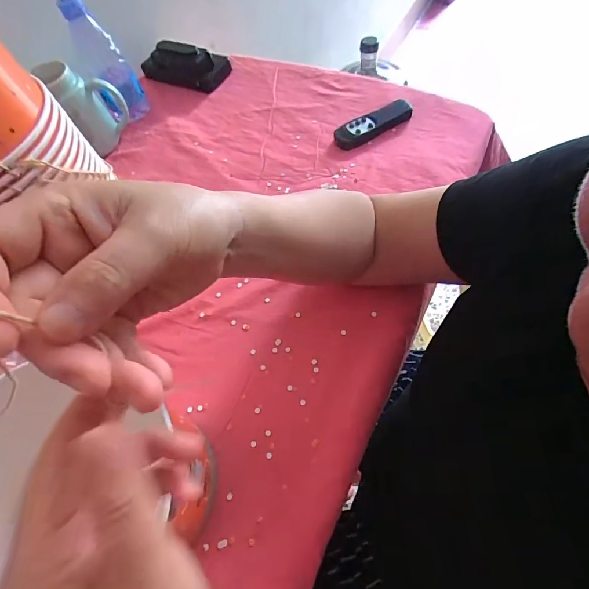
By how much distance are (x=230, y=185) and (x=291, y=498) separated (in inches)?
15.20

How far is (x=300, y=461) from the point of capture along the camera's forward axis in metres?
0.318

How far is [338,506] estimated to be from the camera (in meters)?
0.308

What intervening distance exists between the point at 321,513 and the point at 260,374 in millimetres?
133

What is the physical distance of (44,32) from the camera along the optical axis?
49.8 centimetres

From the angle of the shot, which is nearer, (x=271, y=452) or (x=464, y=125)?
(x=271, y=452)

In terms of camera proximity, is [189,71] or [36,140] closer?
[36,140]

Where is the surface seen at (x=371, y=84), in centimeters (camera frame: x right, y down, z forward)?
(12.1, -33.0, 56.1)

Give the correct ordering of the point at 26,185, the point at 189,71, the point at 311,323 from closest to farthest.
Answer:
the point at 26,185
the point at 311,323
the point at 189,71

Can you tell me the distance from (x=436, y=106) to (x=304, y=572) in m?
0.581

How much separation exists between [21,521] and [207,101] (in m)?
0.616

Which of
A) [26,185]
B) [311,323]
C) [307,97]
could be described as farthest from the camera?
[307,97]

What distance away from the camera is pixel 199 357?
374mm

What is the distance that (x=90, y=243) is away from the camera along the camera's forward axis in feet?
0.472

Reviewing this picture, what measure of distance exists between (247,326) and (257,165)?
244 mm

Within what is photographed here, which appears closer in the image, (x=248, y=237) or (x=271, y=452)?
(x=248, y=237)

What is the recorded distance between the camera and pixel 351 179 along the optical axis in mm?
456

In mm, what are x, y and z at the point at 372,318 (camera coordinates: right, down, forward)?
(81, 25, 369)

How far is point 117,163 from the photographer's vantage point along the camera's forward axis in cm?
53.4

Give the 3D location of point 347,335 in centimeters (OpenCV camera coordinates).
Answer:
(5.4, 4.2, 36.4)

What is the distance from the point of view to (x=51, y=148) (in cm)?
28.2

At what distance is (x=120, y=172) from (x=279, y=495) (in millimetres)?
480

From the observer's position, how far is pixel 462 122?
1.630 ft
